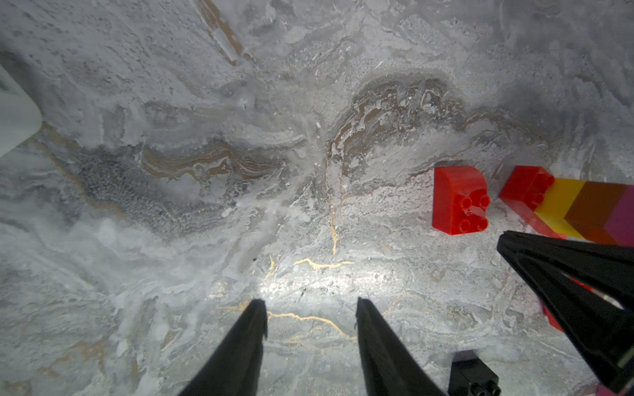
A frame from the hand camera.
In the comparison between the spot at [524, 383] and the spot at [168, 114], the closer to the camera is the spot at [168, 114].
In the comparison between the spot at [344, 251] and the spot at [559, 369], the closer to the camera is the spot at [344, 251].
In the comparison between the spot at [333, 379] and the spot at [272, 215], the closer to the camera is the spot at [272, 215].
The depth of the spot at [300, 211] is 16.1 cm.
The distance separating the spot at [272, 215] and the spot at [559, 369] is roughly 34.9 cm.
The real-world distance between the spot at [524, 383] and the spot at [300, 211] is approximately 29.9 cm.
